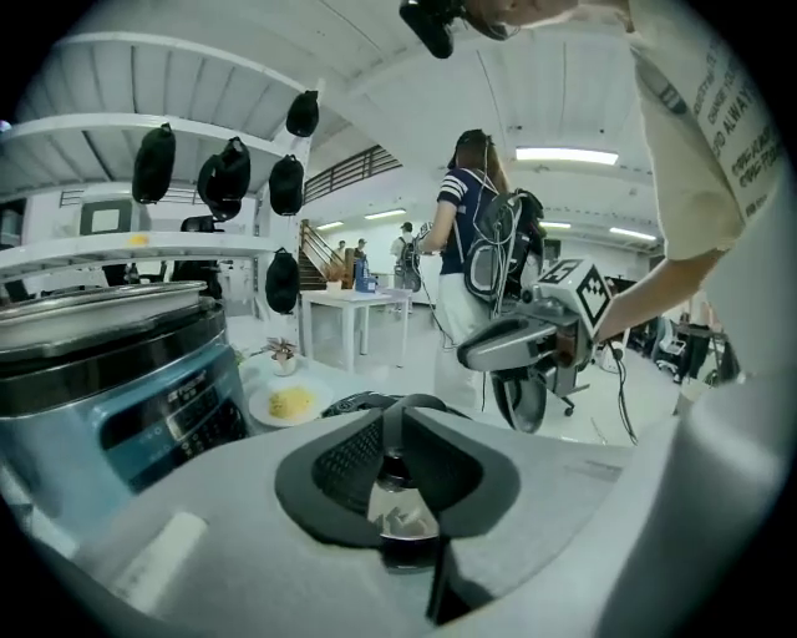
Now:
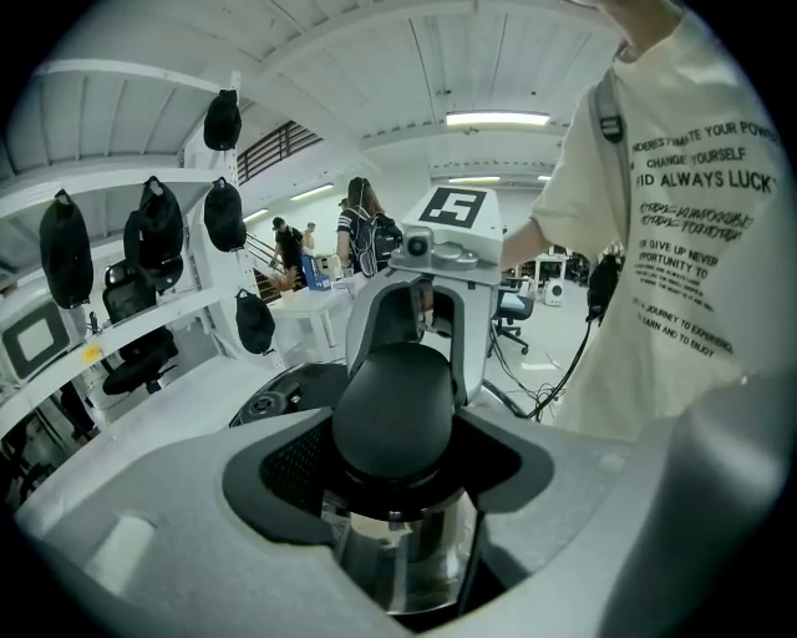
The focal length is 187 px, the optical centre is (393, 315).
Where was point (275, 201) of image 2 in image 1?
[352, 216]
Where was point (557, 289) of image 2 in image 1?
[618, 352]
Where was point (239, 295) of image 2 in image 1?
[278, 251]
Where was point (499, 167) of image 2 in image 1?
[571, 215]
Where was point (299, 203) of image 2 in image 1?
[372, 223]
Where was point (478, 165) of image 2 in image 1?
[550, 210]
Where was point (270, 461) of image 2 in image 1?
on the gripper
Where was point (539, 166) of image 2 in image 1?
[611, 217]
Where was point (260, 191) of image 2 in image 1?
[340, 205]
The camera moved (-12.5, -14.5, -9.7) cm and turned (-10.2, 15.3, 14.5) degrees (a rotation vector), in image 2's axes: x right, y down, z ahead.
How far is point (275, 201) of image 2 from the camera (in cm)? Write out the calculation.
Match in image 1: (352, 216)
Lens distortion: too large to triangulate
Estimated depth ≈ 417.9 cm
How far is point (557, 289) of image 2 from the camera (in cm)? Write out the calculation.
Match in image 1: (618, 352)
Lens distortion: too large to triangulate
Estimated depth ≈ 253.6 cm
